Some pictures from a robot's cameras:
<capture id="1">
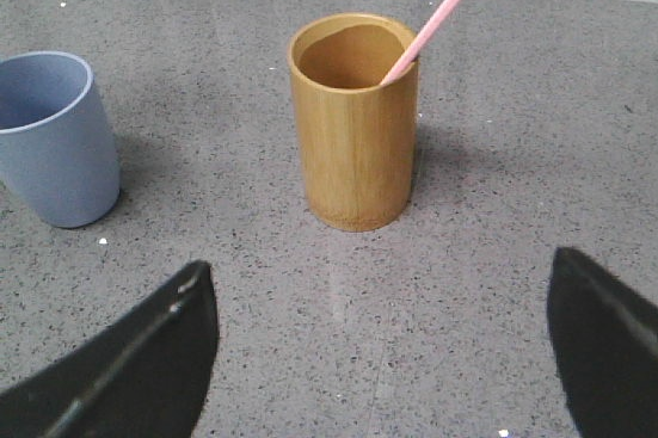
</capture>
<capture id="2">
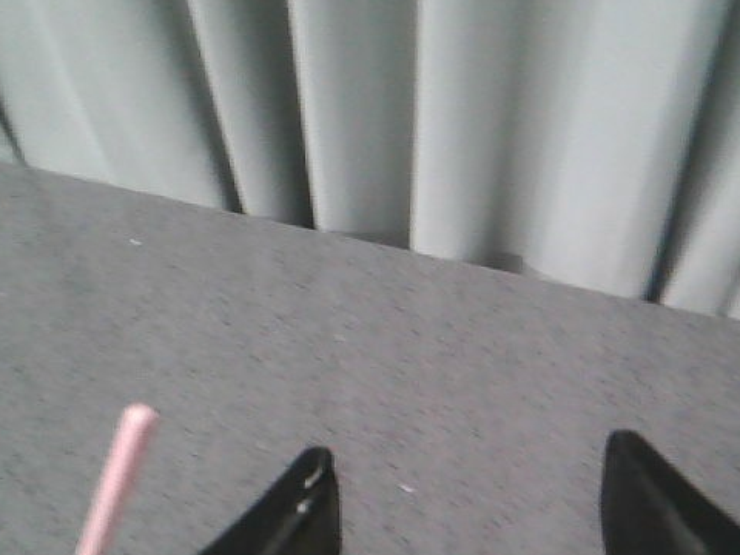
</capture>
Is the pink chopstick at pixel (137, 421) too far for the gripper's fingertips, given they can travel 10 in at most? no
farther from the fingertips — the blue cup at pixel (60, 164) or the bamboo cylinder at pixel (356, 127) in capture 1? the blue cup
